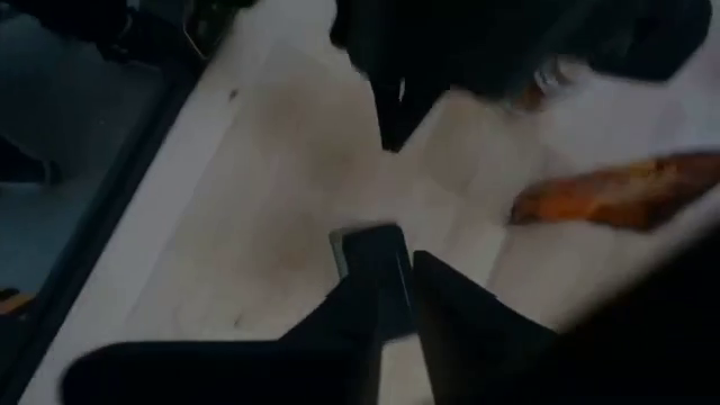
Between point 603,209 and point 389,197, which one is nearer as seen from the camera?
point 603,209

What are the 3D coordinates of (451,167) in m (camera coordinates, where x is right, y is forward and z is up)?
(0.065, 0.271, 0.028)

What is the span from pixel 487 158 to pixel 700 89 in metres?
0.213

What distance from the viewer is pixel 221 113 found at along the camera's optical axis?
0.245m

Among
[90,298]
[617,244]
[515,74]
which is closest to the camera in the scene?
[515,74]

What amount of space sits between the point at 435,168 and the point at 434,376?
0.656ft

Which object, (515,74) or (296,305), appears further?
(296,305)

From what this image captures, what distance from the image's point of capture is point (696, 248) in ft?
1.001

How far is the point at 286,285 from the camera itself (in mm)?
246

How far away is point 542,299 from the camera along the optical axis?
27.8 cm

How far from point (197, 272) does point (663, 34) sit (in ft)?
0.850

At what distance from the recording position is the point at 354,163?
0.849 ft

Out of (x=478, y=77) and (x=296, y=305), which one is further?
(x=296, y=305)

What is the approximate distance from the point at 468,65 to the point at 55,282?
26.4cm

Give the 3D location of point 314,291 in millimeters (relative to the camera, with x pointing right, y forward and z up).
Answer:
(-34, 249, -60)

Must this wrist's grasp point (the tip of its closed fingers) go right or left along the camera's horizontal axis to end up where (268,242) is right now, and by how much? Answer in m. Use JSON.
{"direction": "left", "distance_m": 0.075}

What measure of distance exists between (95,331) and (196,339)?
0.198 feet

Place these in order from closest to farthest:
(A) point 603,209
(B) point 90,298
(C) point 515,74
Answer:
1. (C) point 515,74
2. (A) point 603,209
3. (B) point 90,298

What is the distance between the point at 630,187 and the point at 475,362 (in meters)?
0.188

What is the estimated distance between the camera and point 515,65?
8.5 cm

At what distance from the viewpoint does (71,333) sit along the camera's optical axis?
0.222m

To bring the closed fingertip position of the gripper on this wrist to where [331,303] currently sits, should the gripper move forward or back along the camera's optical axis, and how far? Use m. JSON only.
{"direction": "back", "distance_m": 0.037}

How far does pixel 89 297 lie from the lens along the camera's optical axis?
22.5 cm

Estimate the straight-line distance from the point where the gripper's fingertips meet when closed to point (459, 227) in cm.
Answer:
17.1

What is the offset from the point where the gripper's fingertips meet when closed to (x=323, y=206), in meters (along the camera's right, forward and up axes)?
(-0.039, 0.144, 0.017)

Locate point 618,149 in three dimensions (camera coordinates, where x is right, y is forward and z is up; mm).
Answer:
(209, 298, 46)

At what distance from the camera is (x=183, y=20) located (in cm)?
19.7
